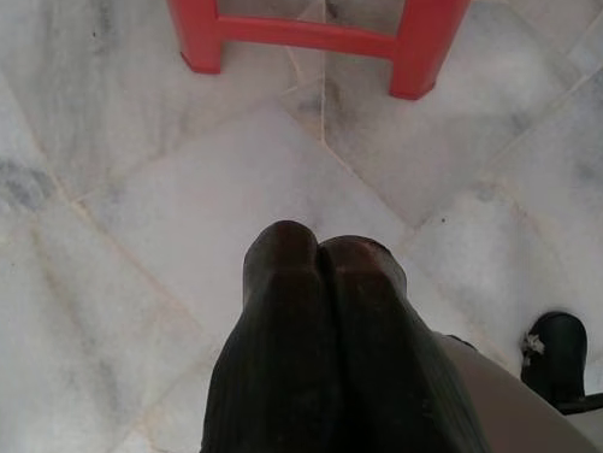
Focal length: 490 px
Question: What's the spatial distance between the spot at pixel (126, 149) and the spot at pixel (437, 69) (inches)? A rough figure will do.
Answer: Looks like 16 in.

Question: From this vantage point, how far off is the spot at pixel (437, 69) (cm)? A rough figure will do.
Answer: Maybe 59 cm.

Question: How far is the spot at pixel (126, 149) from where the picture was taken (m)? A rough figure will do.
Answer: It's about 0.65 m away.

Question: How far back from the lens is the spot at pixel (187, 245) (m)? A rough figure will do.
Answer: The spot at pixel (187, 245) sits about 0.64 m away.

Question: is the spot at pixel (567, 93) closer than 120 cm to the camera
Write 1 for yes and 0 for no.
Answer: 1

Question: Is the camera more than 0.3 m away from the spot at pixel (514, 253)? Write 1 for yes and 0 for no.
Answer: 1

